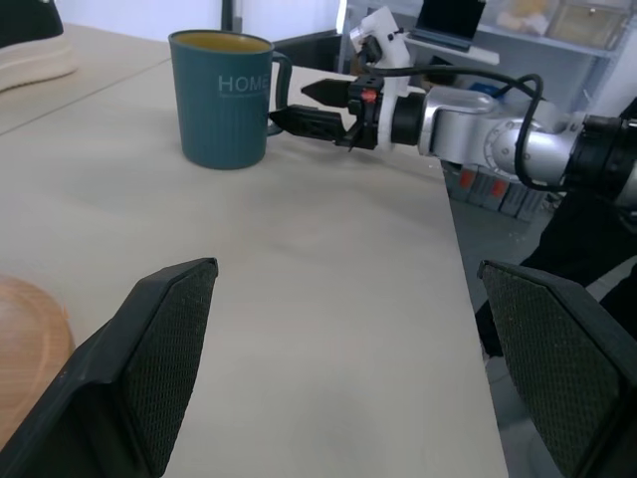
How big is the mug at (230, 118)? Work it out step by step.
Physical span ≈ 12.3 cm
Opposite edges: (230, 33), (230, 168)
Span in the image = 168 − 33 = 135 px
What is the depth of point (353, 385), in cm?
19.0
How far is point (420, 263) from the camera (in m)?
0.275
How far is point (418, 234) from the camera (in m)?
0.300
